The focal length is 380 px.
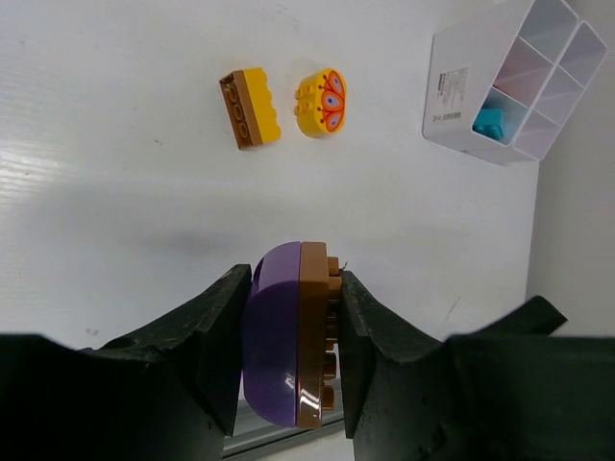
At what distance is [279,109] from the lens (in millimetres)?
373

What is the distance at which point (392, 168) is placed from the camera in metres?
0.470

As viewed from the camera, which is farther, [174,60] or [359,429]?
[174,60]

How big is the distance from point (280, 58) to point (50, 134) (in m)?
0.213

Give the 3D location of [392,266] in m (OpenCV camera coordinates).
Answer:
(0.109, 0.042, 0.485)

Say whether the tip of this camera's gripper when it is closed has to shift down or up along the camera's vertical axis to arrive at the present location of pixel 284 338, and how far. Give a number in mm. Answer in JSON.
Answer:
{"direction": "down", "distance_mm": 18}

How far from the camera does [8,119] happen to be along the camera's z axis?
0.254 m

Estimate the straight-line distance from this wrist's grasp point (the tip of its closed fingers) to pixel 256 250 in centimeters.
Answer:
22.5

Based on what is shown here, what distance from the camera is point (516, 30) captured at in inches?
15.63

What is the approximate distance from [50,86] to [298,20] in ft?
0.767

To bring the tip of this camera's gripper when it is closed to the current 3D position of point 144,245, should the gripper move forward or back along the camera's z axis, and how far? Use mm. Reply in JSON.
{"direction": "forward", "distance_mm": 162}

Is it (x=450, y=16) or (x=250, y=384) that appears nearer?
(x=250, y=384)

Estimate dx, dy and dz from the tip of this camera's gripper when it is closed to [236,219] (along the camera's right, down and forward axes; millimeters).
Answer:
(-60, -30, 207)

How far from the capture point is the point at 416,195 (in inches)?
19.72

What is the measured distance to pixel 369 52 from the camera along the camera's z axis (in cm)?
43.4

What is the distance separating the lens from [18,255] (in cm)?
26.3

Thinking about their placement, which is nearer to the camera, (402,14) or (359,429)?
(359,429)

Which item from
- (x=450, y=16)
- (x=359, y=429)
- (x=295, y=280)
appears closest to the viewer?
(x=359, y=429)

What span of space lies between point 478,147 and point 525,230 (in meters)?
0.257

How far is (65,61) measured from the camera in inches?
10.62

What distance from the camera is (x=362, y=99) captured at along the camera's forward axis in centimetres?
43.3

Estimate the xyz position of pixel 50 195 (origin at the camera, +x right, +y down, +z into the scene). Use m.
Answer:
(-0.186, -0.028, 0.271)

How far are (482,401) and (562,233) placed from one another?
2.630ft

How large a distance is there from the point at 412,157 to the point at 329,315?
40.5 centimetres

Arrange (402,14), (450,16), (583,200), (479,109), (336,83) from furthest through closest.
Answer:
(583,200) > (450,16) > (402,14) > (479,109) > (336,83)

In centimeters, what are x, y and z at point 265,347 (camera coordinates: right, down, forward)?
(-1.4, 3.8, 12.8)
